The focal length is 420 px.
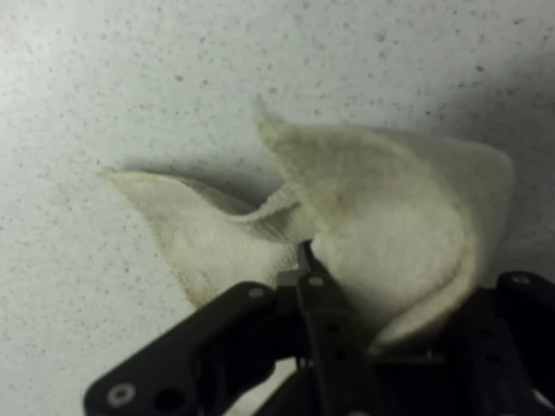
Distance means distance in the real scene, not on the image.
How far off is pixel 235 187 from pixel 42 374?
170 mm

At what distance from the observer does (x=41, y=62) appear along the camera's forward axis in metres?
0.161

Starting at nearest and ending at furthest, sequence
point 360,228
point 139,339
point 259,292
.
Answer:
1. point 259,292
2. point 360,228
3. point 139,339

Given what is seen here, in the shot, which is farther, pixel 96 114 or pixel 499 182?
pixel 96 114

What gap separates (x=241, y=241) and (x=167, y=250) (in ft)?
0.114

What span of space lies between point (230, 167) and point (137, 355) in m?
0.090

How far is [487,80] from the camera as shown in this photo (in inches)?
5.62

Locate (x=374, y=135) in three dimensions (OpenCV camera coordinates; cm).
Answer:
(3.0, -2.3, 13.4)

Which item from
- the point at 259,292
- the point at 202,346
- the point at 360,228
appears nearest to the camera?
the point at 202,346

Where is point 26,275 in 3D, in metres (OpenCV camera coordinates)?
(-0.127, 0.034, 0.207)

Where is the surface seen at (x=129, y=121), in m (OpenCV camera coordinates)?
(-0.059, -0.034, 0.166)

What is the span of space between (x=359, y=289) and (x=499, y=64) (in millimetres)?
85

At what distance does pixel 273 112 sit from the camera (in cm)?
15.6

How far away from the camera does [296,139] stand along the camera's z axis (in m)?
0.147

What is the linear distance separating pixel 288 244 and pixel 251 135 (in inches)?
1.79

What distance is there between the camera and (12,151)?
179 millimetres

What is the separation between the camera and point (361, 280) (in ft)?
0.440

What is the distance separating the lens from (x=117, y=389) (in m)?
0.083

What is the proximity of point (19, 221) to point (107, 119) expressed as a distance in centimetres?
7.3

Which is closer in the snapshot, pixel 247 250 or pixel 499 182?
pixel 499 182

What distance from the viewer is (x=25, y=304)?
0.216 m

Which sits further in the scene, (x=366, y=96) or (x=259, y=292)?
(x=366, y=96)

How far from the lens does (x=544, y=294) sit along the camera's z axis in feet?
0.390
